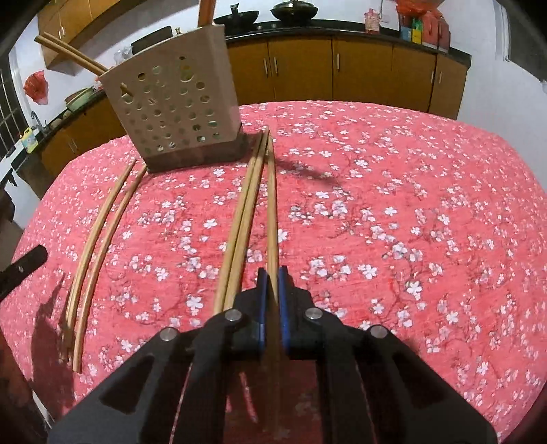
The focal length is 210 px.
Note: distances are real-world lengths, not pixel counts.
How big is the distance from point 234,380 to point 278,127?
0.881 ft

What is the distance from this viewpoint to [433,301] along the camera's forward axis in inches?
4.02

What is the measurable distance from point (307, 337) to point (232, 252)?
0.09m

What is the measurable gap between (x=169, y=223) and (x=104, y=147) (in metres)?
0.38

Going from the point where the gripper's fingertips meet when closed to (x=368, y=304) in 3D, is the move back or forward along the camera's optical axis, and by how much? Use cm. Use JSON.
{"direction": "back", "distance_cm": 1.8}

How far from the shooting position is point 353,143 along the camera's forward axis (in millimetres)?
216

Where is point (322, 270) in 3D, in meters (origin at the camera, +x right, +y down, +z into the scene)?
(0.032, 0.031, 0.130)

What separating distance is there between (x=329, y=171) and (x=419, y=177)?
100 mm

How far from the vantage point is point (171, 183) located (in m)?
0.21

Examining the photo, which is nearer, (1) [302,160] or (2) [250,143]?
(1) [302,160]

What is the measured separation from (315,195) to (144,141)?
7.68 inches

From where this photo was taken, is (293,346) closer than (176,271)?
Yes

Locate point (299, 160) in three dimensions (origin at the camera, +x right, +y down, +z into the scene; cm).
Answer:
(2.7, -6.3, 20.3)

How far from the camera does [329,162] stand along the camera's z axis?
0.644 ft

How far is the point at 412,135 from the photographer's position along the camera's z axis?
22.6 centimetres

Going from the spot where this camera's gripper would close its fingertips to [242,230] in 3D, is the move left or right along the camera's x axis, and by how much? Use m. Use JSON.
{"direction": "left", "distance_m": 0.023}

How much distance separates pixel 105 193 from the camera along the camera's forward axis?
0.733ft

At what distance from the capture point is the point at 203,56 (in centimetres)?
12.4

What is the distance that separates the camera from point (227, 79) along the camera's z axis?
0.17 m

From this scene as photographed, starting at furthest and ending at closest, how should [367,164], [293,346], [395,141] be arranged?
[395,141] > [367,164] > [293,346]

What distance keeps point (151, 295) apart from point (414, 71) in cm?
169.6

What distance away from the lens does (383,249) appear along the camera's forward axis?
132 millimetres

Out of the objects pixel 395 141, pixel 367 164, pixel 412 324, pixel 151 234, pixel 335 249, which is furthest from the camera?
pixel 395 141

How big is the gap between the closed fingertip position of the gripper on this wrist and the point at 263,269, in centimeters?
1.8

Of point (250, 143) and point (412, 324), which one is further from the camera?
point (250, 143)

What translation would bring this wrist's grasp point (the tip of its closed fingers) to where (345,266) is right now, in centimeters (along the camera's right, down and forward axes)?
(4.6, -0.8, 0.0)

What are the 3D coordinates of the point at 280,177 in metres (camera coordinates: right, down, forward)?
(0.007, -0.042, 0.190)
